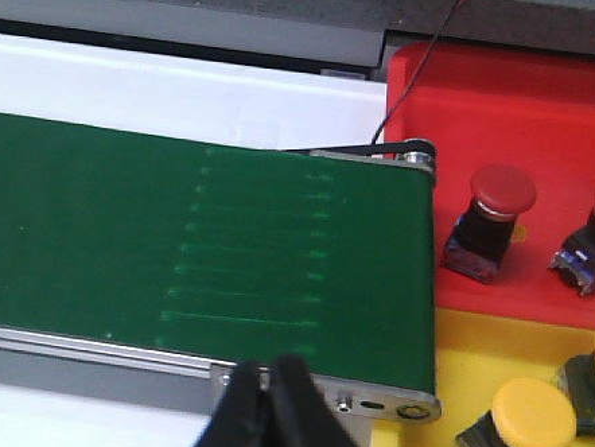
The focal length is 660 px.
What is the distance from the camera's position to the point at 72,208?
0.382 metres

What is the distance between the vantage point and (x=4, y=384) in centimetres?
38.5

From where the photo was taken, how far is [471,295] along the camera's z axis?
1.350 feet

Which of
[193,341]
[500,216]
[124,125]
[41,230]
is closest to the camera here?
[193,341]

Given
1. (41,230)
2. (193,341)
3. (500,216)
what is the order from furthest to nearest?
1. (500,216)
2. (41,230)
3. (193,341)

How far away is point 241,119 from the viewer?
1.777 feet

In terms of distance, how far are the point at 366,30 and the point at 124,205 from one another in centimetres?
26.5

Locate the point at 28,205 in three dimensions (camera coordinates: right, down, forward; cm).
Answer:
(-15.7, -1.1, 38.2)

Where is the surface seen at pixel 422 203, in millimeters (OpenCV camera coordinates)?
(75, -12, 404)

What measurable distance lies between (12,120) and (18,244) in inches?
4.02

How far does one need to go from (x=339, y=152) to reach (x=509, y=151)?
0.179m

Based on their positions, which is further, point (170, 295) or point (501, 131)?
point (501, 131)

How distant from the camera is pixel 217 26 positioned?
1.860ft

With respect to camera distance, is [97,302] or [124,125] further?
[124,125]

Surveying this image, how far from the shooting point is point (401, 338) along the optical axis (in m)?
0.345

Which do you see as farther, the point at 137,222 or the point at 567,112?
the point at 567,112

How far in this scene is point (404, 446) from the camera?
377mm

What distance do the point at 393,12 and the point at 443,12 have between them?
37 mm

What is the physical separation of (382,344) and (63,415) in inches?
7.45

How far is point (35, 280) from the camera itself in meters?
0.350

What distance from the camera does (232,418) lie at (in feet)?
0.297

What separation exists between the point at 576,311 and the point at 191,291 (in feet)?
0.764

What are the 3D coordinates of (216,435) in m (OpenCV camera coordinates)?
(-0.011, 0.028, 0.086)
